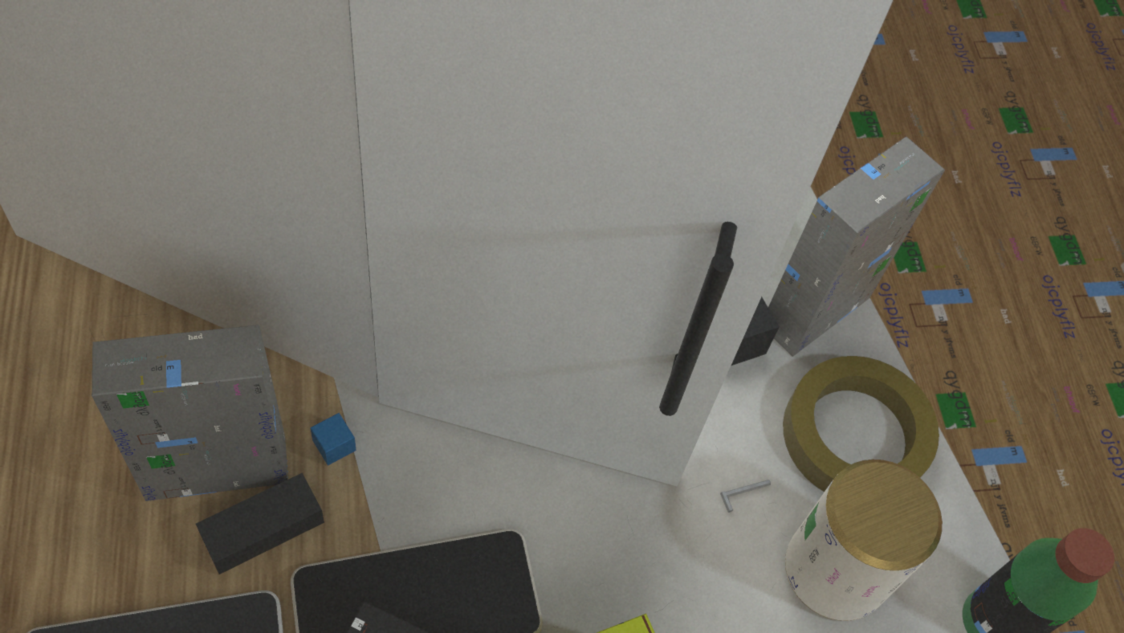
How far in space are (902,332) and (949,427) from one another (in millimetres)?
187

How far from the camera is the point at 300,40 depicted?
23.02 inches

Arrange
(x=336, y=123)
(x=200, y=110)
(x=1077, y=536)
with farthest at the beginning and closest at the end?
1. (x=1077, y=536)
2. (x=200, y=110)
3. (x=336, y=123)

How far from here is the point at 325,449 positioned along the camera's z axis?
32.69 inches

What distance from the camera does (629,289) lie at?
2.203ft

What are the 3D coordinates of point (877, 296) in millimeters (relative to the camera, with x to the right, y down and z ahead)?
(555, -35, 2120)

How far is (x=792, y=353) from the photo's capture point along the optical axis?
929 mm

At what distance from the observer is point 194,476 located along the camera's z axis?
0.803 metres

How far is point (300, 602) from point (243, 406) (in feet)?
0.476

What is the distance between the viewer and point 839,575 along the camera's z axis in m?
0.765

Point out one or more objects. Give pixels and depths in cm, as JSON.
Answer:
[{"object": "hex key", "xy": [741, 490], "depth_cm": 86.5}, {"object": "box", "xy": [851, 242], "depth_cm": 80.0}]

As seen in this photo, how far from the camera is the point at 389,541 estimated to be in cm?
82.4

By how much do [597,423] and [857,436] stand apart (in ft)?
0.710

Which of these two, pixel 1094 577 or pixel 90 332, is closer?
pixel 1094 577

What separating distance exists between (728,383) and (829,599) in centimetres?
18.7

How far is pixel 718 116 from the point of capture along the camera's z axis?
1.770 ft

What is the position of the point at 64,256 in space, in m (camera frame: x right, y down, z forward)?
(-0.378, -0.045, 0.916)
